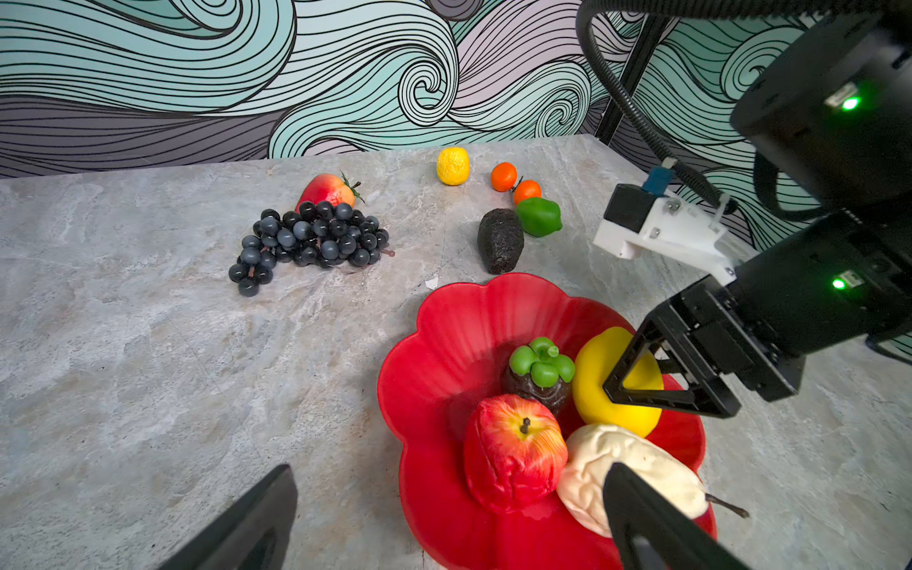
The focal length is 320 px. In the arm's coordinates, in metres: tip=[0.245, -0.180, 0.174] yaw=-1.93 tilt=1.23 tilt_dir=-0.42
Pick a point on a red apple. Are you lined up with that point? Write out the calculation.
Red apple: pixel (514, 448)
Where the gripper would land if lowered straight down: (415, 544)
Error right in the image ≈ 0.058 m
Error up in the image ≈ 0.044 m
Image right, in the arm's axes = (cos(yaw), sin(yaw)) = (cos(-1.93), sin(-1.93)) = (-0.352, -0.936)
Image up, in the arm's axes = (-sin(yaw), cos(yaw)) = (0.936, -0.352)
Move = error right × image right + error up × image up = 0.058 × (-0.352, -0.936) + 0.044 × (0.936, -0.352) = (0.021, -0.070) m
Target = tip + move = (0.245, -0.180) + (0.021, -0.070) = (0.266, -0.250) m
Distance to move = √(0.021² + (-0.070)²) = 0.073 m
Lined up (within 0.02 m)? 0.073 ≥ 0.02, so no
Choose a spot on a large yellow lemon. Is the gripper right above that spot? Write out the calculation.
Large yellow lemon: pixel (600, 355)
Where the gripper would land if lowered straight down: (415, 544)
Error right in the image ≈ 0.143 m
Error up in the image ≈ 0.117 m
Image right, in the arm's axes = (cos(yaw), sin(yaw)) = (cos(-1.93), sin(-1.93)) = (-0.352, -0.936)
Image up, in the arm's axes = (-sin(yaw), cos(yaw)) = (0.936, -0.352)
Move = error right × image right + error up × image up = 0.143 × (-0.352, -0.936) + 0.117 × (0.936, -0.352) = (0.059, -0.175) m
Target = tip + move = (0.245, -0.180) + (0.059, -0.175) = (0.304, -0.355) m
Distance to move = √(0.059² + (-0.175)²) = 0.185 m
Lined up (within 0.02 m)? 0.185 ≥ 0.02, so no
